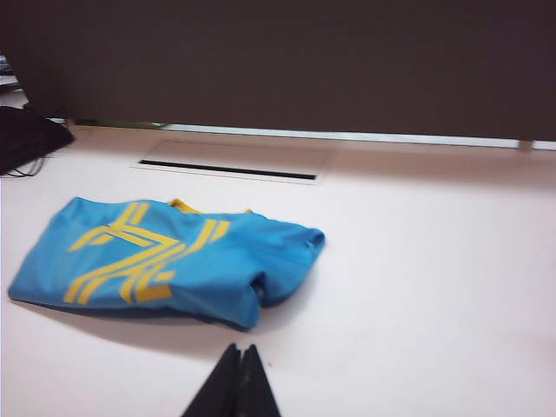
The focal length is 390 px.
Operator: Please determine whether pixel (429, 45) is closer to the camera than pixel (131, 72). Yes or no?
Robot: yes
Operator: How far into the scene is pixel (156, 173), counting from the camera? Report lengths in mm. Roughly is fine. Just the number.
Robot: 767
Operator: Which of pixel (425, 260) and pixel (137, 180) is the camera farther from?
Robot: pixel (137, 180)
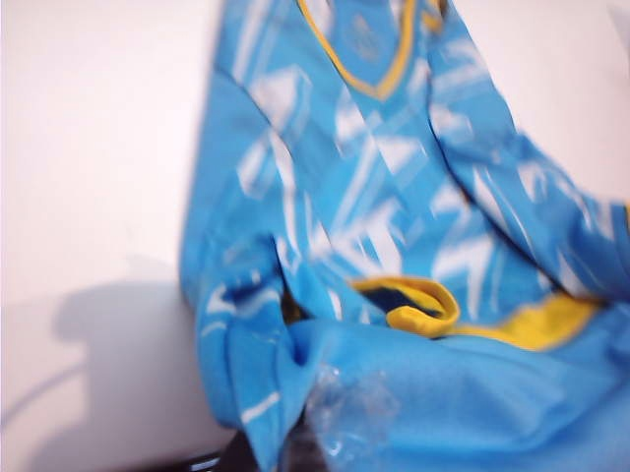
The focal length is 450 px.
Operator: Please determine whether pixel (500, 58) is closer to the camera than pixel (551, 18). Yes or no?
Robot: yes
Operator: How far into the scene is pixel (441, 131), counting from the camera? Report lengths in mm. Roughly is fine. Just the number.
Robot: 380
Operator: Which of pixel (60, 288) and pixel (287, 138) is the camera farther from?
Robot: pixel (287, 138)
